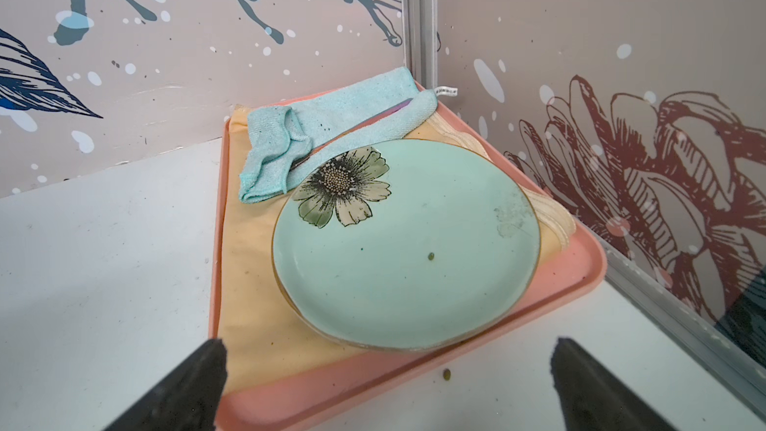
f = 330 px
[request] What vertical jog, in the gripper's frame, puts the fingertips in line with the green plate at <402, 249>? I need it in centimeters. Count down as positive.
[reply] 7.4
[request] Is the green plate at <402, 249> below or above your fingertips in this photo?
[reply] above
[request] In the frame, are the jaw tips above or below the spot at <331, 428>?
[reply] above
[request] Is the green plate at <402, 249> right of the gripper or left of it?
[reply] right
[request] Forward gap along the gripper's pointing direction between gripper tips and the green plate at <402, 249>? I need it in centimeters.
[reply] 13.3
